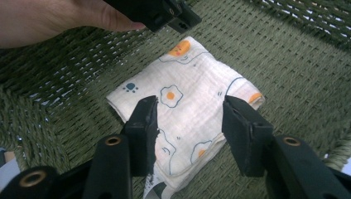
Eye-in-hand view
Relative to the camera, the spot at (40, 89) sits at a depth of 23.5 centimeters.
The camera is separated from the folded muslin cloth located at (186, 104) by 21.1 centimeters.
The depth of the spot at (130, 126) is 7.3 centimeters.
The distance from the camera to the spot at (53, 161) is 19.4 centimeters.
From the lens, the spot at (132, 158) is about 7.6 centimeters away.
Looking through the camera, the spot at (260, 132) is about 7.0 centimeters away.
